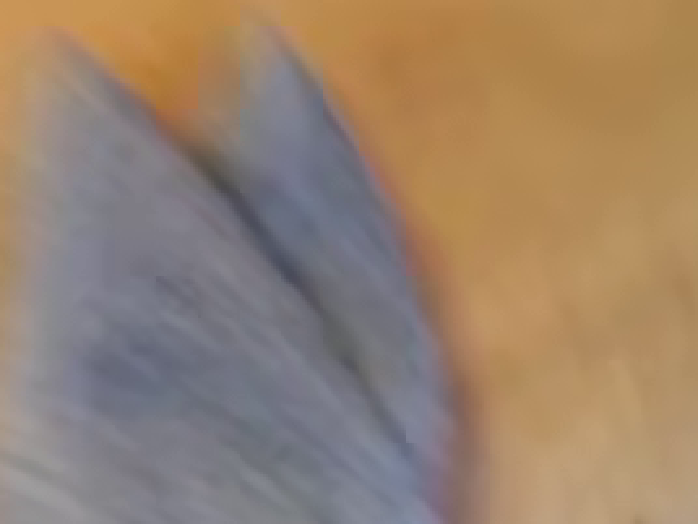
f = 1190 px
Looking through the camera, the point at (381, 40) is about 0.20 m away.
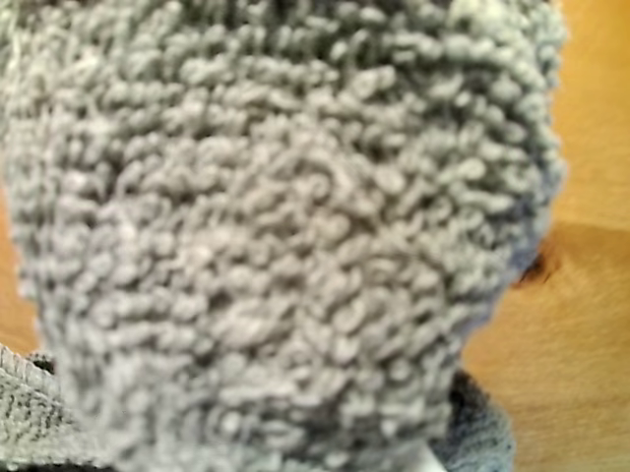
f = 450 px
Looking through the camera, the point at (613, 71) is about 0.16 m away.
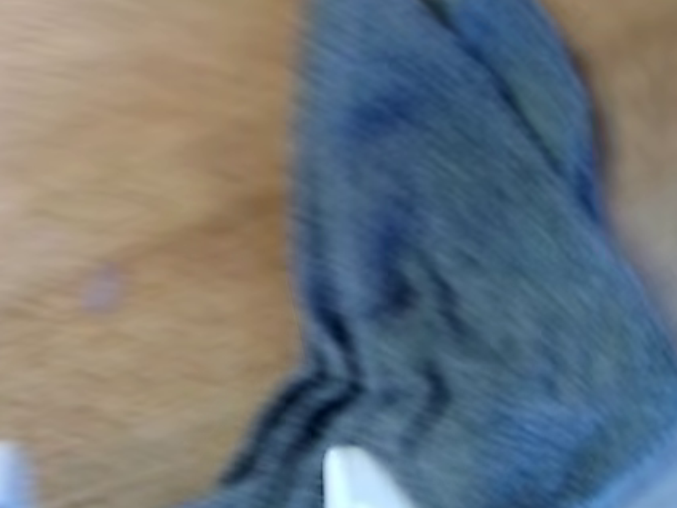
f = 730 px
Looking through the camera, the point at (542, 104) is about 0.21 m away.
